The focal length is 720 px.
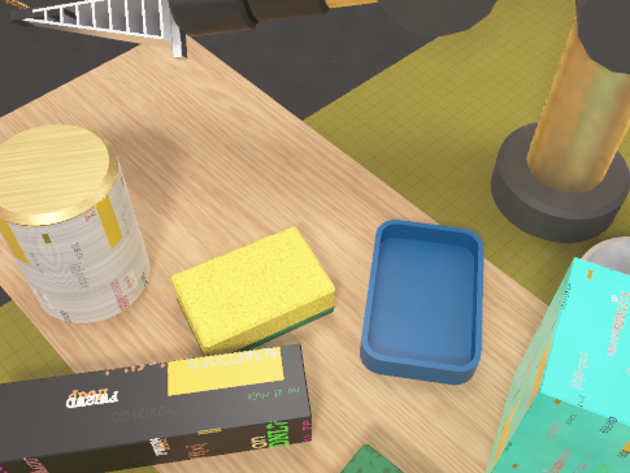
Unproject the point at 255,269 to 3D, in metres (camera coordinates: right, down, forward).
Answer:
(-0.038, 0.021, 0.457)

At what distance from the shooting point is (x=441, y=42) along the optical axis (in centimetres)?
64.0

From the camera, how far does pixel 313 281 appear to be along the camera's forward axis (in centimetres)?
45.2

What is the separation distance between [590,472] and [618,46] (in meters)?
0.22

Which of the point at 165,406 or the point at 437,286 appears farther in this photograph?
the point at 437,286

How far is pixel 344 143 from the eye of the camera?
564mm

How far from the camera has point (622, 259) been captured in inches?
18.77

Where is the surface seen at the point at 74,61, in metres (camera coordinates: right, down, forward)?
(-0.602, -0.438, 1.830)

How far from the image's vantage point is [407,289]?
47.9cm

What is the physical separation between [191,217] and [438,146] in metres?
0.20

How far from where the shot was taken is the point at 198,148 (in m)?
0.56

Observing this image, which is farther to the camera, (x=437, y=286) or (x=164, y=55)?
(x=164, y=55)

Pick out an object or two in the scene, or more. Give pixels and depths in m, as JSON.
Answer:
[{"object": "box", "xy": [604, 399], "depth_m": 0.297}, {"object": "tray", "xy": [424, 303], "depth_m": 0.473}, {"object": "can", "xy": [68, 221], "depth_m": 0.383}, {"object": "sponge", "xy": [253, 294], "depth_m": 0.446}]

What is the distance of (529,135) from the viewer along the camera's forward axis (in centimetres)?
52.2

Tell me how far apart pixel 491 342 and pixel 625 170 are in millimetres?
162

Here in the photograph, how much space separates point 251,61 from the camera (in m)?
1.84

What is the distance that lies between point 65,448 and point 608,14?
1.178ft

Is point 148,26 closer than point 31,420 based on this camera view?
No
